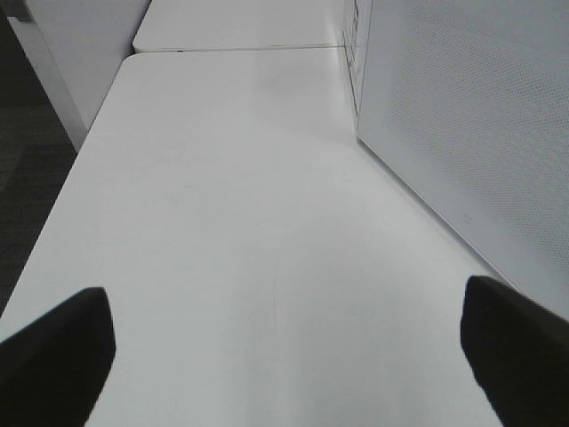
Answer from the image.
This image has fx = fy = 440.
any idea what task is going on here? No clear task is visible; the gripper is open with nothing between its tips.
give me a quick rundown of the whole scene A smooth white surface fills most of the view, with a light grey, finely dotted panel rising on the right and a dark area at the far left. Two dark gripper tips poke in from the lower left and lower right. No loose objects are visible on the surface.
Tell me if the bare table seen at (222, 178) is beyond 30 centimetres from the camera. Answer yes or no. yes
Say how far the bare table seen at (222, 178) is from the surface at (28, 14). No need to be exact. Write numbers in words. twenty-six centimetres
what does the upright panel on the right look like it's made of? It could be perforated metal or textured plastic, but the material isn't certain from this view.
